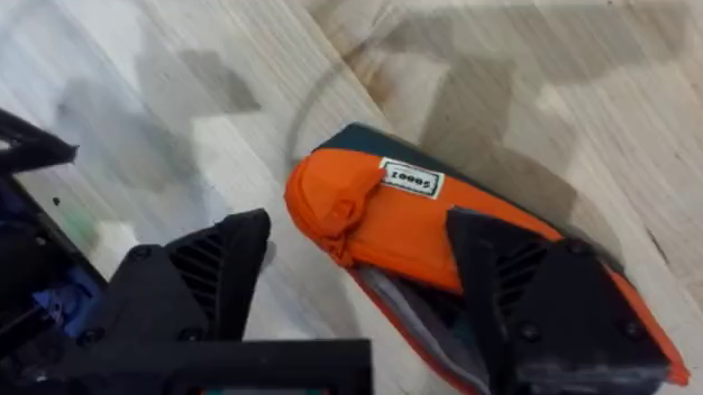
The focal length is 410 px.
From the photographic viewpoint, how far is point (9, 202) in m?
0.348

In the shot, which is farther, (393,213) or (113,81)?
(113,81)

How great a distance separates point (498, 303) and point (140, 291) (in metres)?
0.111

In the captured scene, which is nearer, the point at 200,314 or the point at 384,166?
the point at 200,314

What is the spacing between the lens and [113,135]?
0.316 m

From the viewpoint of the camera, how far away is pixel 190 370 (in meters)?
0.096

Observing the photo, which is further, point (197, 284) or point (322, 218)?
point (322, 218)

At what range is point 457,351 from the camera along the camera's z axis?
20.9cm

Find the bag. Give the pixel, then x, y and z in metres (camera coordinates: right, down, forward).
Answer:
[407, 223], at (0.029, 0.014, 0.216)

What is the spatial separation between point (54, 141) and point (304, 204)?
0.113 m

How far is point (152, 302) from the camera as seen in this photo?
126mm

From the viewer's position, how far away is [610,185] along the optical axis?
0.818ft

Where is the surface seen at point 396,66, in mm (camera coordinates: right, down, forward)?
(28, -82, 254)

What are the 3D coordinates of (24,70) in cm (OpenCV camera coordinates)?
(-25.1, -9.8, 31.5)

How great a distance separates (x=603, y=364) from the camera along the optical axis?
0.101 m

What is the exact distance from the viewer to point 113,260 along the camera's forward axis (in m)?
0.358

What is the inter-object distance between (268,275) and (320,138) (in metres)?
0.120

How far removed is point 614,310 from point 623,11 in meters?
0.184
